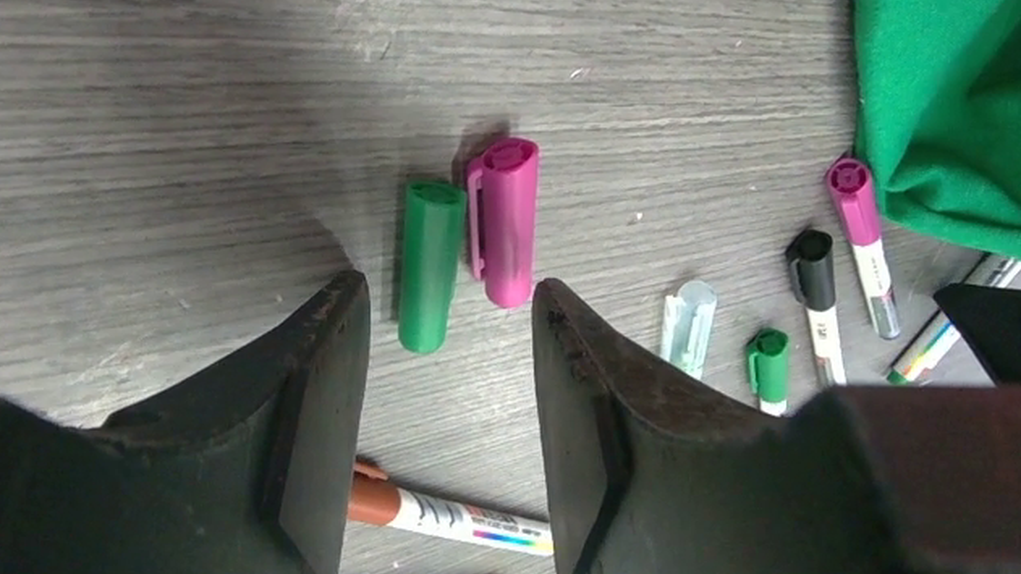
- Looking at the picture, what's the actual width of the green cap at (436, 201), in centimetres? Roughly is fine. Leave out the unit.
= 1
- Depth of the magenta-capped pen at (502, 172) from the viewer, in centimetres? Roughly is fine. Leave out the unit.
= 14
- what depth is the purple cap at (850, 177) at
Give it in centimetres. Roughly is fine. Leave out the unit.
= 22
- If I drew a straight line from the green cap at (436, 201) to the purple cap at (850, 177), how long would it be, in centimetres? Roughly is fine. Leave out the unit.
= 15
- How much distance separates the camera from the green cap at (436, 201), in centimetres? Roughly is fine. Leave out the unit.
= 13
